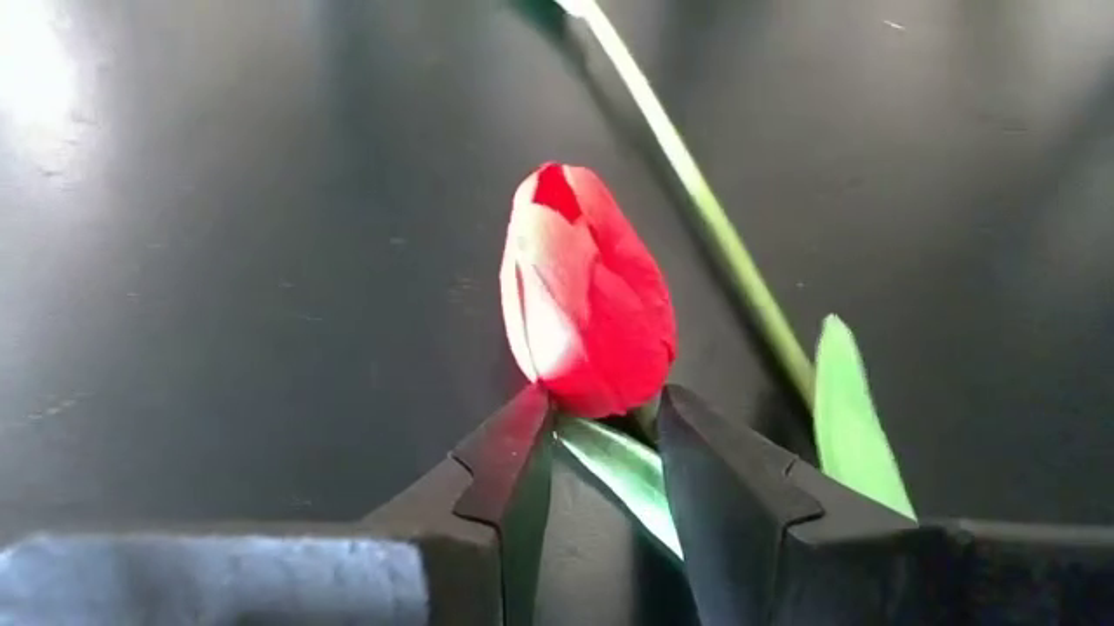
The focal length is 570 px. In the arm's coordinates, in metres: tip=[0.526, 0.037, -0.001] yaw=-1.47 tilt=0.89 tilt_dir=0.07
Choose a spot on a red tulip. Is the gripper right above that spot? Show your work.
Red tulip: pixel (589, 322)
Where the gripper would land: (612, 415)
Offset right in the image ≈ -0.005 m
Offset up in the image ≈ 0.011 m
Image right, in the arm's axes = (cos(yaw), sin(yaw)) = (cos(-1.47), sin(-1.47)) = (0.101, -0.995)
Image up, in the arm's axes = (-sin(yaw), cos(yaw)) = (0.995, 0.101)
Move = offset right · image right + offset up · image up = -0.005 · (0.101, -0.995) + 0.011 · (0.995, 0.101) = (0.010, 0.006) m
Target = tip + move = (0.526, 0.037) + (0.010, 0.006) = (0.536, 0.043) m
Distance to move = √(0.010² + 0.006²) = 0.012 m
Lined up (within 0.02 m)? 0.012 < 0.02, so yes
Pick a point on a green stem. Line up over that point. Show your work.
Green stem: pixel (752, 293)
Where the gripper would land: (612, 415)
Offset right in the image ≈ 0.033 m
Offset up in the image ≈ 0.030 m
Image right, in the arm's axes = (cos(yaw), sin(yaw)) = (cos(-1.47), sin(-1.47)) = (0.101, -0.995)
Image up, in the arm's axes = (-sin(yaw), cos(yaw)) = (0.995, 0.101)
Move = offset right · image right + offset up · image up = 0.033 · (0.101, -0.995) + 0.030 · (0.995, 0.101) = (0.033, -0.030) m
Target = tip + move = (0.526, 0.037) + (0.033, -0.030) = (0.559, 0.007) m
Distance to move = √(0.033² + (-0.030)²) = 0.045 m
Lined up to begin with (within 0.02 m)? 0.045 ≥ 0.02, so no
